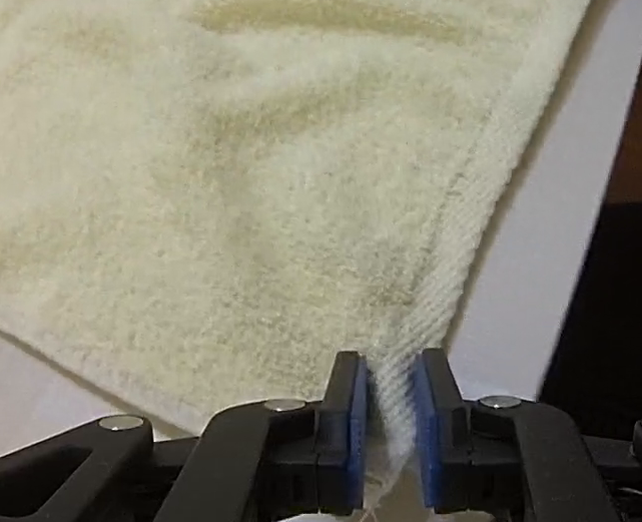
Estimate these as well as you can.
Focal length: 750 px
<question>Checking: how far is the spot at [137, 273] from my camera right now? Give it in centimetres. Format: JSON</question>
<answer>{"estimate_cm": 20.4}</answer>
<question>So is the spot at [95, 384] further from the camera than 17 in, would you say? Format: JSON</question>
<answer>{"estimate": false}</answer>
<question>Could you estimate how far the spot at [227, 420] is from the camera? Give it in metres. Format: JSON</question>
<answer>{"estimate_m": 0.106}</answer>
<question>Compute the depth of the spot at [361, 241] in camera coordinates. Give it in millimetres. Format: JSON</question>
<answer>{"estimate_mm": 200}</answer>
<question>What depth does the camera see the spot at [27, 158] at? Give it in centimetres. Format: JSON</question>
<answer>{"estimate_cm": 23.3}</answer>
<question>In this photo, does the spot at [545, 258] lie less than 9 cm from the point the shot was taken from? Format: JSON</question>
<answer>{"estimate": false}</answer>
